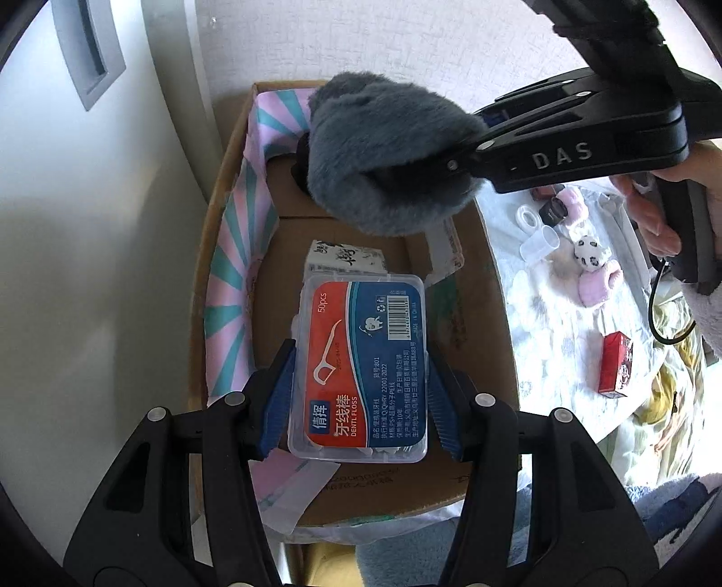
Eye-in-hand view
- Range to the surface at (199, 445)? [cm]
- 6.4 cm
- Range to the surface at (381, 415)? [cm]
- 9.8 cm
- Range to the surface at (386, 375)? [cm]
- 10.6 cm
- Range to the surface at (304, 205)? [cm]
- 24.0 cm
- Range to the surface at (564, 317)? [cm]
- 24.2 cm
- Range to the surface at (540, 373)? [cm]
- 21.2 cm
